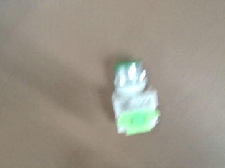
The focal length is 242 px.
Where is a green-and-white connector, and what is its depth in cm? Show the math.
Pixel: (135, 105)
Edges: (128, 61), (141, 132)
Apparent size = √((141 - 128)² + (132 - 61)²) = 72 px
Real size ≈ 6.3 cm
Depth = focal length · real size / apparent size = 242 · 6.3 / 72 = 21.2 cm
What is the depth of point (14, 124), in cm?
24.3
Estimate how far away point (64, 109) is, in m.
0.24
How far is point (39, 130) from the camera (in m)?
0.25
